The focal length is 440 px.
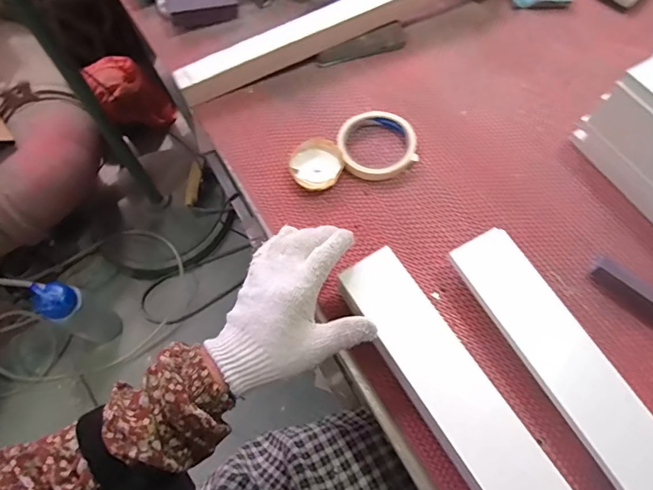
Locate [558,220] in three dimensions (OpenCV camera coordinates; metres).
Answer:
(0.262, -0.028, 0.493)

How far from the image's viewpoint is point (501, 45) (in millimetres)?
591

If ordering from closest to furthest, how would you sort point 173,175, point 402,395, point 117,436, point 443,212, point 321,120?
point 117,436 < point 402,395 < point 443,212 < point 321,120 < point 173,175

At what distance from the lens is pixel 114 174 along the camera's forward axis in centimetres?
135.1

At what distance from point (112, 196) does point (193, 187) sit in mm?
306

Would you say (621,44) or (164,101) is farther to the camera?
(164,101)

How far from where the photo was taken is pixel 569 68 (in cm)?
56.8

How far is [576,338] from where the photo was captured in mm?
417

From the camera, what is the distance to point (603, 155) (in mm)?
500

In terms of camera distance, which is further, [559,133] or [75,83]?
[75,83]

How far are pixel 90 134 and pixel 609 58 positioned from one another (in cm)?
107.2

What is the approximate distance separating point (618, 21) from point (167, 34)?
2.079ft

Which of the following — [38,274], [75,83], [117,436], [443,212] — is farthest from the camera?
[38,274]

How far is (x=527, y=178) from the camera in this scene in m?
0.514

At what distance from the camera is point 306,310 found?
1.231 feet

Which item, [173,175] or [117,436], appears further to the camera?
[173,175]

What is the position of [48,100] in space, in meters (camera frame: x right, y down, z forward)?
(-0.644, -0.335, 0.996)

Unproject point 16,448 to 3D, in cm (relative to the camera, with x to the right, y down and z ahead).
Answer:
(-22.4, 14.7, 31.8)

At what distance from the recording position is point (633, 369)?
424 millimetres

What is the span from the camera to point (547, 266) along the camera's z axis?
471mm

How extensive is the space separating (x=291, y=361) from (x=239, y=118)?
0.336 meters

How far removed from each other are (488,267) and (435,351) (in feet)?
0.348

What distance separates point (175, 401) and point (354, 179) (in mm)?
309
